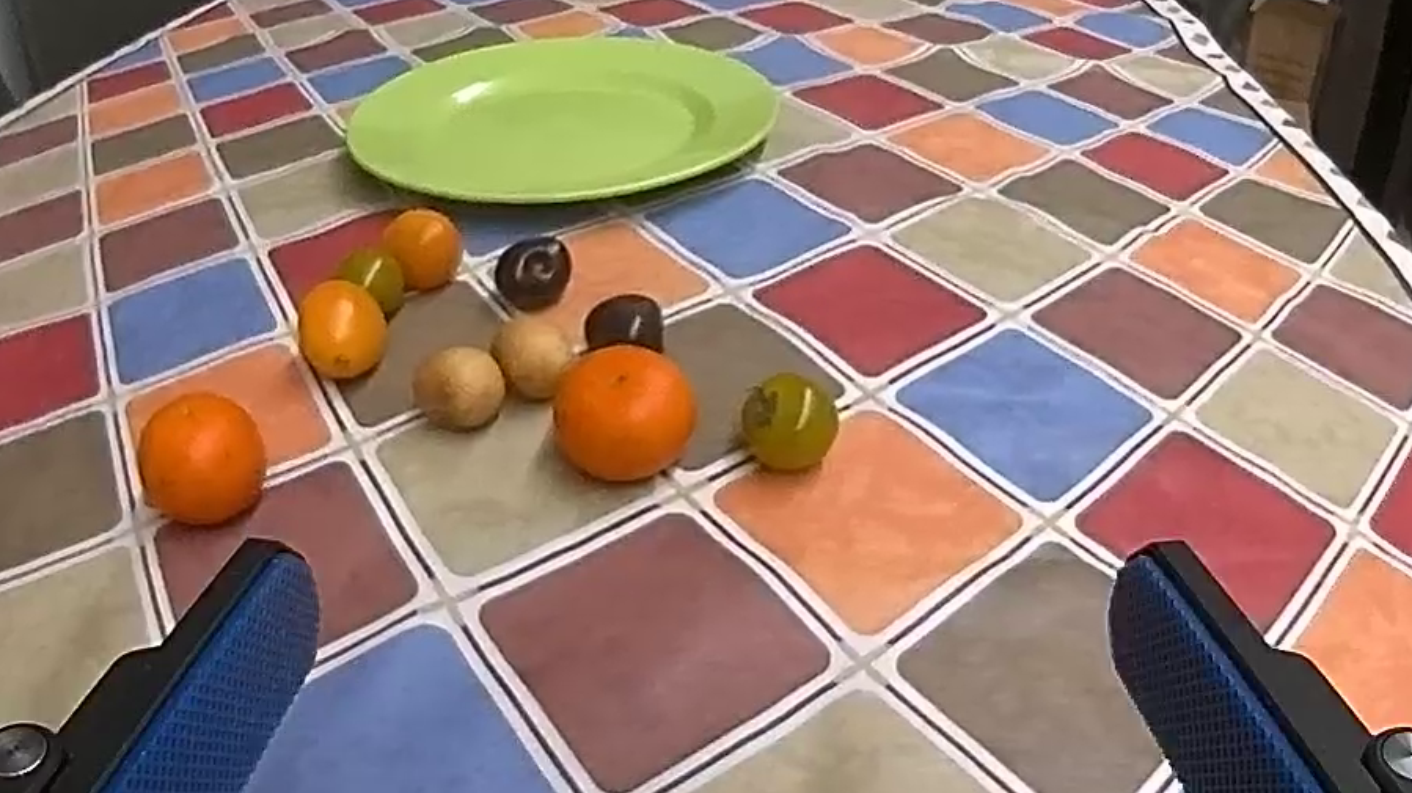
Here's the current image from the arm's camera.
If the robot finishes with the lone orange at pixel (203,457) and moves on to the greenish tomato at pixel (792,421), is its sideways motion in the image to the left or right?
(1) left (2) right
2
To find the greenish tomato at pixel (792,421) in the image after spotting the lone orange at pixel (203,457), should I look left or right?
(1) right (2) left
1
